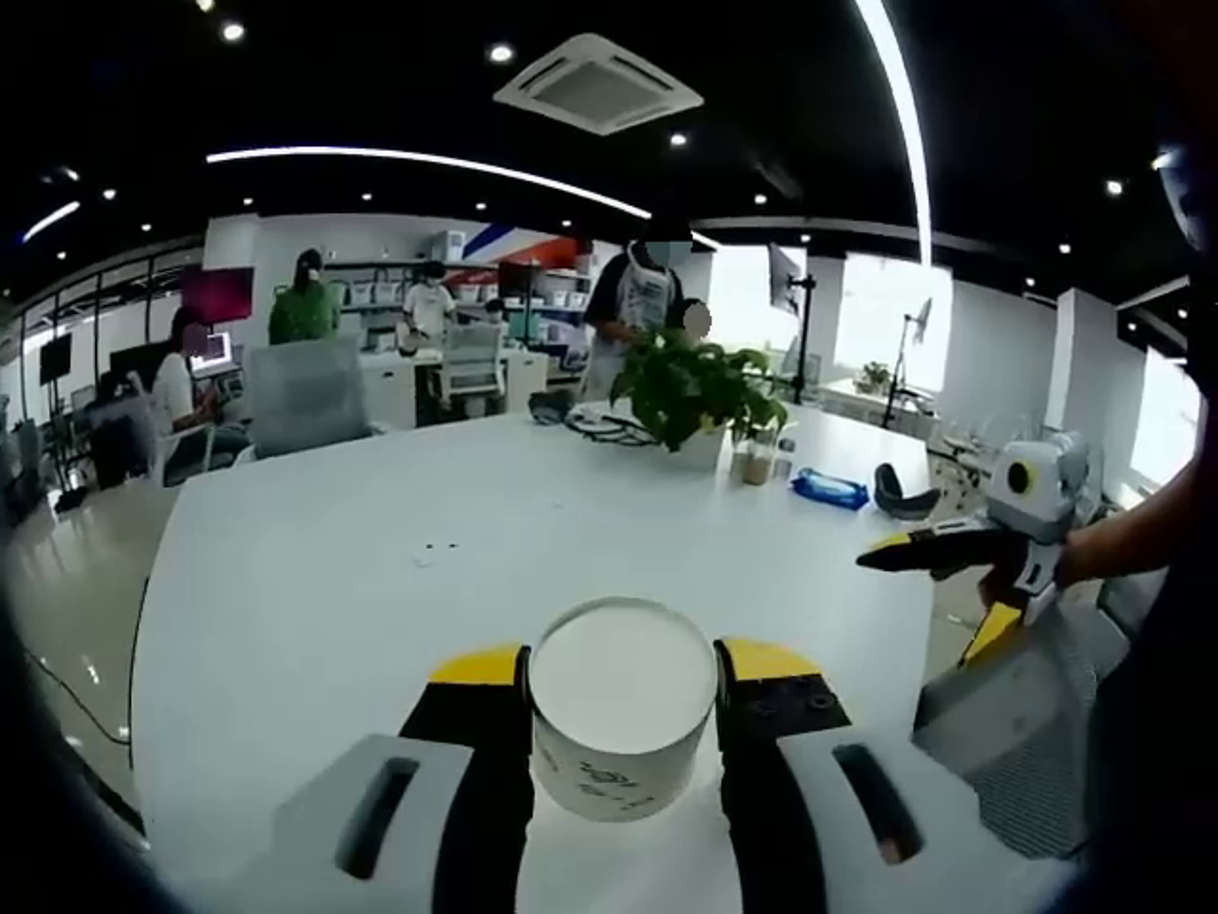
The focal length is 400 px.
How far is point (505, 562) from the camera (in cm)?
49.9
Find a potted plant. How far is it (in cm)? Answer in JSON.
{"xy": [687, 389], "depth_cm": 75.5}
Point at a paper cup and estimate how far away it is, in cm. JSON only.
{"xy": [623, 675], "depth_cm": 9.2}
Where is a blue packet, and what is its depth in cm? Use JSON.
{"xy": [809, 484], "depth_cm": 78.0}
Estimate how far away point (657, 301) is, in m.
1.708
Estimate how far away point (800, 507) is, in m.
0.736
